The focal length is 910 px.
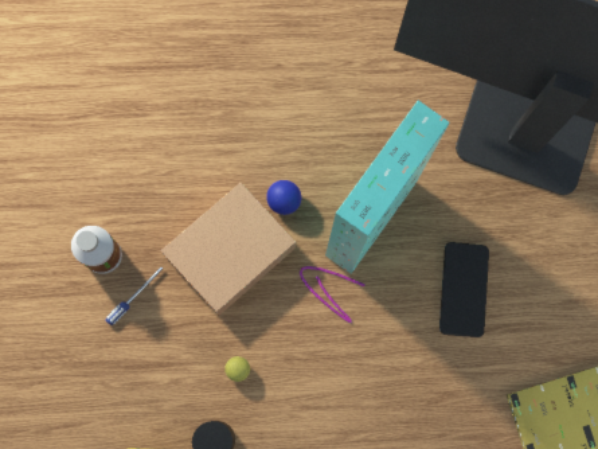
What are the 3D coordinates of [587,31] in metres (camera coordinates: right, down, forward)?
(0.371, -0.248, 1.162)

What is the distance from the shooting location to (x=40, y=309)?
4.877 ft

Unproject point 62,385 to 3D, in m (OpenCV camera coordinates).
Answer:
(-0.370, 0.253, 1.462)

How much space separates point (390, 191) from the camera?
120.6 cm

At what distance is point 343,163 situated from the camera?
1545mm

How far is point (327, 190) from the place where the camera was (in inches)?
60.42

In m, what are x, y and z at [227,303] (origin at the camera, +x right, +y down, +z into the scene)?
(-0.111, 0.124, 1.448)

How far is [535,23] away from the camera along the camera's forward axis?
1.19 metres

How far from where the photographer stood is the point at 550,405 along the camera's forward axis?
1450 mm

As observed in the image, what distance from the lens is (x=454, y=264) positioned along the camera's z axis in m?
1.50

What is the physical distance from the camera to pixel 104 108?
5.109 ft

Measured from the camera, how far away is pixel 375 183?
3.963 ft
